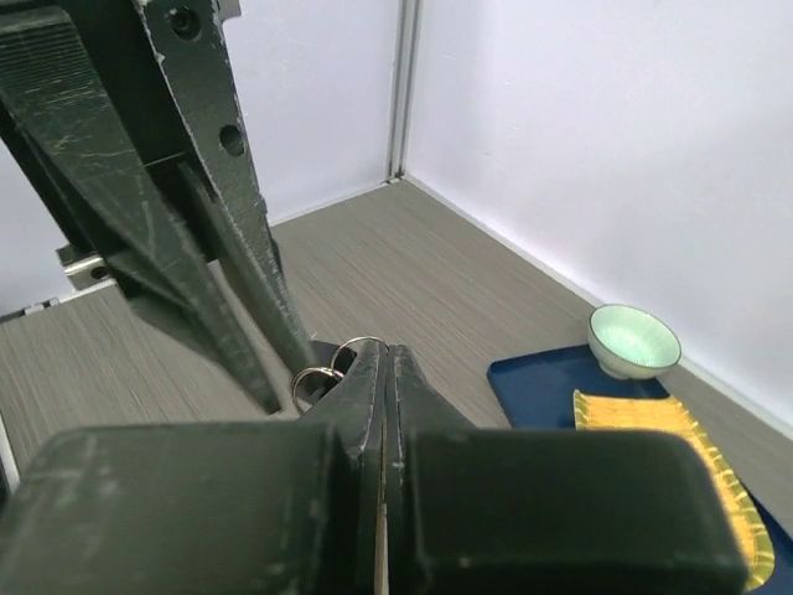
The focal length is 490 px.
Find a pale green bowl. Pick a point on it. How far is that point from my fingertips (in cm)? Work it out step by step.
Where the fingertips would meet: at (389, 355), depth ≈ 14.9 cm
Pale green bowl: at (632, 343), depth ≈ 63.0 cm
Forward = object depth − fingertip depth = 63.0 − 14.9 = 48.1 cm
Right of the fingertips ≈ 30.8 cm
Down from the fingertips ≈ 4.3 cm
Total distance = √(forward² + right² + down²) = √(48.1² + 30.8² + 4.3²) = 57.3 cm
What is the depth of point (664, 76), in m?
0.563
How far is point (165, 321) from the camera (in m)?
0.158
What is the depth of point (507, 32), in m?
0.695
